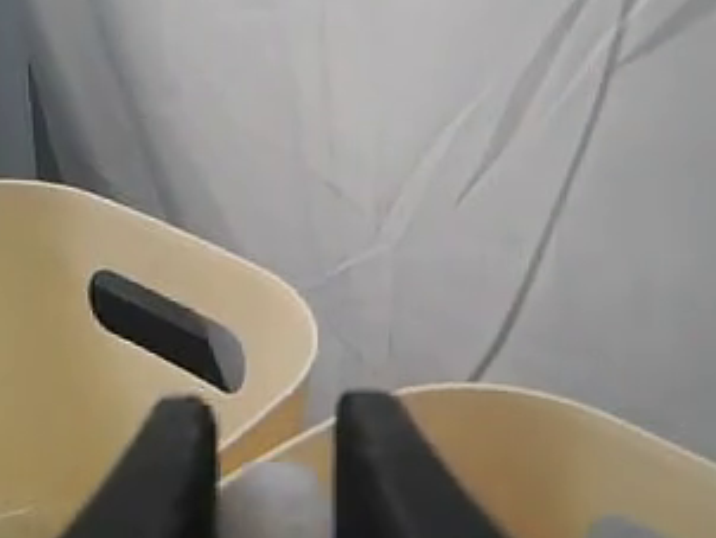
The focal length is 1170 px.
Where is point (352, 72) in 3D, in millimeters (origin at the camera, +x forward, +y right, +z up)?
(538, -3, 91)

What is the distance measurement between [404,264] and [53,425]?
187 millimetres

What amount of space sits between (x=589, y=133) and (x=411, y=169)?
9.7 cm

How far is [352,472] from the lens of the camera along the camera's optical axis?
0.330 feet

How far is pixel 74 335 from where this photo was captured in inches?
17.03

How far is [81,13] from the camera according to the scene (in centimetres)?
78.6

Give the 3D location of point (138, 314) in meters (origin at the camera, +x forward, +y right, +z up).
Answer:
(0.431, -0.081, -0.017)

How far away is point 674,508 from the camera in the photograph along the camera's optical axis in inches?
12.27

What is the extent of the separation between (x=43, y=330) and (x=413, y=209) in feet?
0.61

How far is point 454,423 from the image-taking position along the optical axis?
32.5 centimetres

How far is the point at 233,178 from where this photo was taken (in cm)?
62.9

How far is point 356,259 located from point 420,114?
0.310ft

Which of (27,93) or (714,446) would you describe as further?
(27,93)

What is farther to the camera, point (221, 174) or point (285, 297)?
point (221, 174)

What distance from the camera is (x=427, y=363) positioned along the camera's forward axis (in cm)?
57.3

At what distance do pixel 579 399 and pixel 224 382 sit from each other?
18.3 cm

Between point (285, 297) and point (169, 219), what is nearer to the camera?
point (285, 297)

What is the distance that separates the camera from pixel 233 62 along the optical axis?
59.4cm

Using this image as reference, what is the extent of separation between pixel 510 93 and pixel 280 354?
0.18 m

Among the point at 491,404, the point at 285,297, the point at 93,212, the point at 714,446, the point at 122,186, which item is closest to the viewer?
the point at 491,404

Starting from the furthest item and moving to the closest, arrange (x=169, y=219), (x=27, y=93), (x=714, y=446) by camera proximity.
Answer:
(x=27, y=93)
(x=169, y=219)
(x=714, y=446)

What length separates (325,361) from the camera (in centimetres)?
62.6

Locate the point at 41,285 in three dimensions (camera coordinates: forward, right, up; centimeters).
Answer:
(42.7, -11.7, -0.6)
